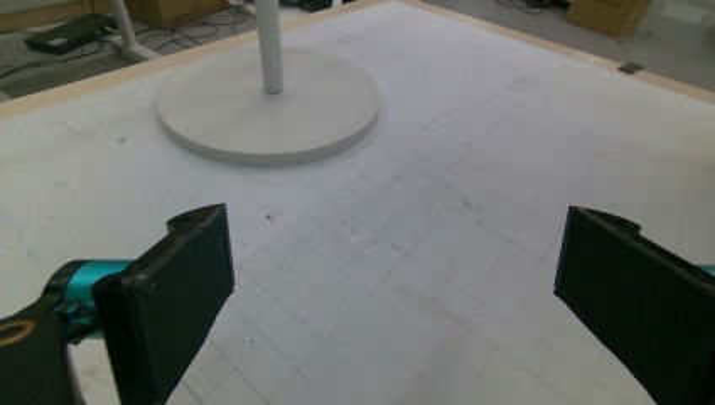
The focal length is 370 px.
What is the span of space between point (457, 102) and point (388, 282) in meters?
0.246

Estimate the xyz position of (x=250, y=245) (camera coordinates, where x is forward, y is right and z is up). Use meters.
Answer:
(0.234, -0.068, -0.027)

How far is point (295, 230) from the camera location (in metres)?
0.246

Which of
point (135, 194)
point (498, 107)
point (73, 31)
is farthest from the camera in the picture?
point (73, 31)

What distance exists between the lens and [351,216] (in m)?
0.258

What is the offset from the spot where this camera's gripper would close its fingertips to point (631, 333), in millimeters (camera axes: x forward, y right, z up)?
(-42, 45, -18)

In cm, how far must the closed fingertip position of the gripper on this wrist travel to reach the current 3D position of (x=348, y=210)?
15.1

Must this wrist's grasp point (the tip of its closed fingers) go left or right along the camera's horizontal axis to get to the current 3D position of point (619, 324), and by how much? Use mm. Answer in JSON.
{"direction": "right", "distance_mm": 44}

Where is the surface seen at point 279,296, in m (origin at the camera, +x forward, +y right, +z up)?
(0.210, -0.045, -0.054)

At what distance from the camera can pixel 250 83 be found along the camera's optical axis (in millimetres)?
359

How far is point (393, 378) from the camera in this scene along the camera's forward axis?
182 mm

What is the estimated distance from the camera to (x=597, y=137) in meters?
0.362

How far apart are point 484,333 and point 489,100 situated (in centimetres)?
27.8

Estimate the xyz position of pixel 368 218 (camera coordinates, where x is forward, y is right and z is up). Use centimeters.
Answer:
(25.9, 0.8, -1.1)

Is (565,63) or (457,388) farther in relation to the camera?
(565,63)

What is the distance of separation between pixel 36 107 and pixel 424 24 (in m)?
0.489

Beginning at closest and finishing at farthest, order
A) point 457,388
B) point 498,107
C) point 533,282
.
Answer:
point 457,388 → point 533,282 → point 498,107

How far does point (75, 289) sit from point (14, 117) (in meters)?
0.351

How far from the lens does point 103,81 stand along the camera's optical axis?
1.192 feet

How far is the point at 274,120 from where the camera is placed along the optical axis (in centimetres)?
31.7

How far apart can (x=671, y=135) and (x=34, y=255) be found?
553 millimetres

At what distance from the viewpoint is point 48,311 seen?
64 mm

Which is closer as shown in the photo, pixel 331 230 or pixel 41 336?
pixel 41 336

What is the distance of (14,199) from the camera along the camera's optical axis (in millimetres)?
245

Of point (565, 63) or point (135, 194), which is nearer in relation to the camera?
point (135, 194)

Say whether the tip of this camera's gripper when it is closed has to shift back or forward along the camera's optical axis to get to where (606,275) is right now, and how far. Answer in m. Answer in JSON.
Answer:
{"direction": "back", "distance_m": 0.035}

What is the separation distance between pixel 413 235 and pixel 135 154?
0.225 metres
